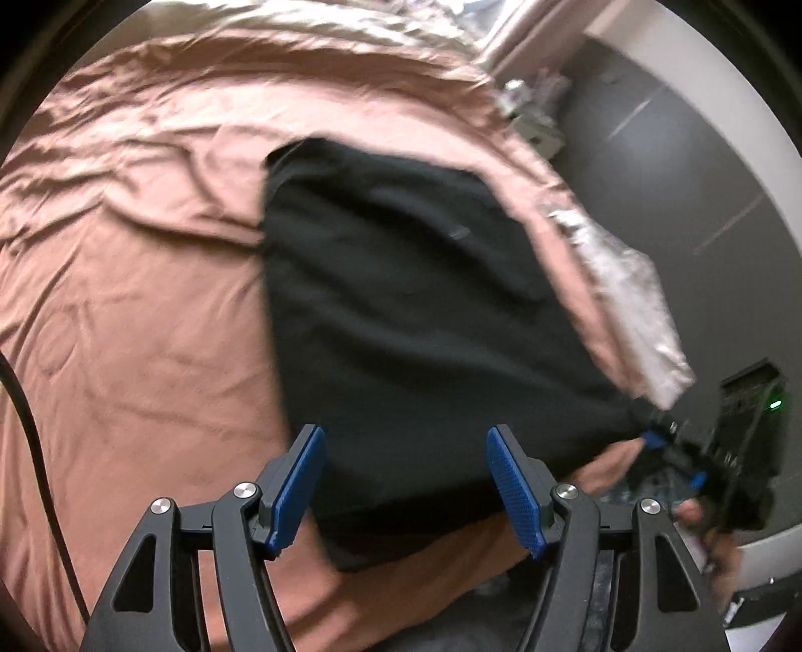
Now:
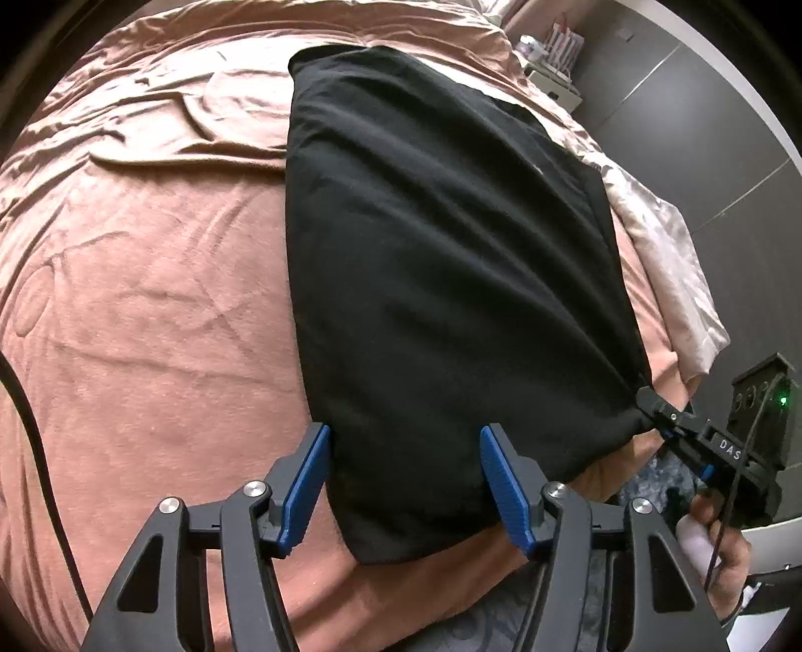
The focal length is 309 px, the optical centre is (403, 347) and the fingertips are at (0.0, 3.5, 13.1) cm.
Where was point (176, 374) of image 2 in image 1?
[198, 428]
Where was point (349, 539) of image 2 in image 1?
[332, 549]
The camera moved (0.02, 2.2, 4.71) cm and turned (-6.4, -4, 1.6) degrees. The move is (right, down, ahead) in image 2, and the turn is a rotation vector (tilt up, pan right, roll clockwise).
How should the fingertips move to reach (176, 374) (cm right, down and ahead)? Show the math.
Match in image 1: (198, 428)
Lens distortion: too large to triangulate
Depth by eye ≈ 11.9 cm
Right of the camera ≈ -11.0 cm
Down from the camera ≈ 1.3 cm
Offset = (right, down, depth) − fingertips = (-11.0, 1.3, 11.9) − (0.0, 3.5, 13.1) = (-11.0, -2.2, -1.2) cm
Is that point where the fingertips would close? no
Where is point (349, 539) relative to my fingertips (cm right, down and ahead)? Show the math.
Match in image 1: (332, 549)
Lens distortion: too large to triangulate
Depth by eye ≈ 11.6 cm
Right of the camera ≈ -2.4 cm
Down from the camera ≈ 8.5 cm
Offset = (right, down, depth) − fingertips = (-2.4, 8.5, 11.6) − (0.0, 3.5, 13.1) = (-2.4, 5.0, -1.5) cm
Is that point where the fingertips would close? no
